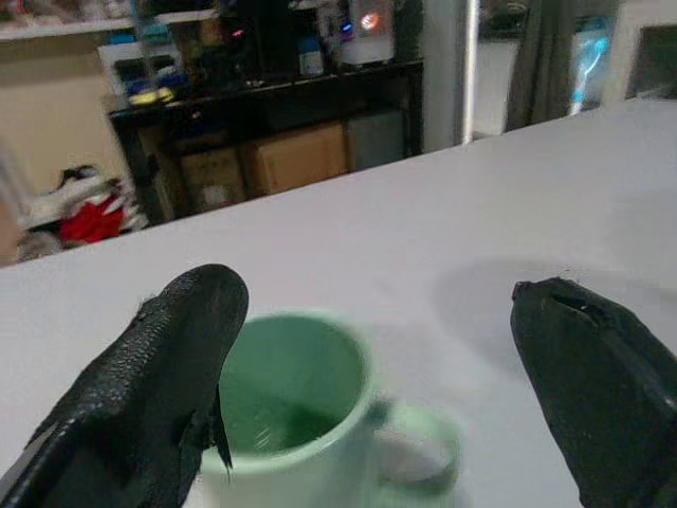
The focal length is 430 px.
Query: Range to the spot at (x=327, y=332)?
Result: Approx. 19.4 cm.
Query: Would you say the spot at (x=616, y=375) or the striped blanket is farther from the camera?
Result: I can't tell, because I don't see any striped blanket.
